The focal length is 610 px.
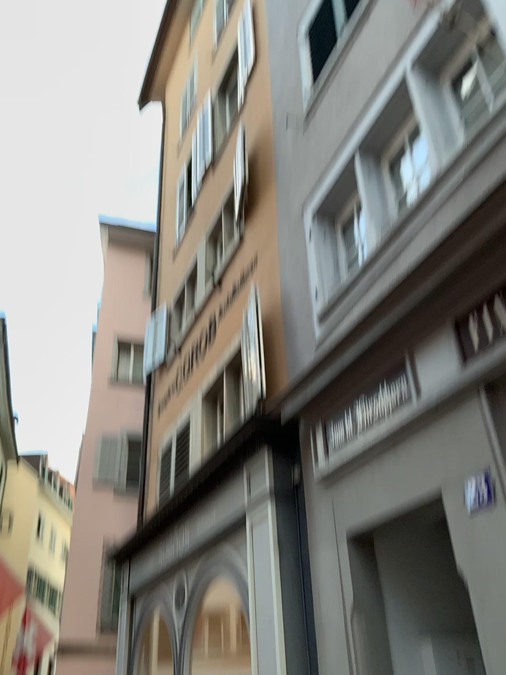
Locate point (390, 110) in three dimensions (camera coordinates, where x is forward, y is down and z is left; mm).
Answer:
(4537, -1691, -1028)

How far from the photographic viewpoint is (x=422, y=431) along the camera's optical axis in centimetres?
354

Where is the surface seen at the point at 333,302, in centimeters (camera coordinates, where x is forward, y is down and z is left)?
(477, -27, -63)

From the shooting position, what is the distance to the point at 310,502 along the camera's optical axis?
4721mm

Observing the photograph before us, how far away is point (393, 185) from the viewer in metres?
4.66

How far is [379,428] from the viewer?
388 centimetres

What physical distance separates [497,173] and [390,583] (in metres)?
2.74

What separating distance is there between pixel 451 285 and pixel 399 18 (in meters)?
2.28

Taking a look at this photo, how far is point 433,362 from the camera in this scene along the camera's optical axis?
3.46 meters

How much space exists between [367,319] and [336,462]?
124cm

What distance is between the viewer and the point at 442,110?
13.4 feet

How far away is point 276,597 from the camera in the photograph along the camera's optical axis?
465cm

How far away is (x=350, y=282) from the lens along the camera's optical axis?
4522mm

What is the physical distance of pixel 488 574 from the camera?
9.50ft

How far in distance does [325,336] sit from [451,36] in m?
2.22

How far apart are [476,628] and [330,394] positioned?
1.90m

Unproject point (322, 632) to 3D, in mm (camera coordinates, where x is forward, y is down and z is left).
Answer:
(4302, 2071, -488)

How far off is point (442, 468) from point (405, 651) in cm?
144
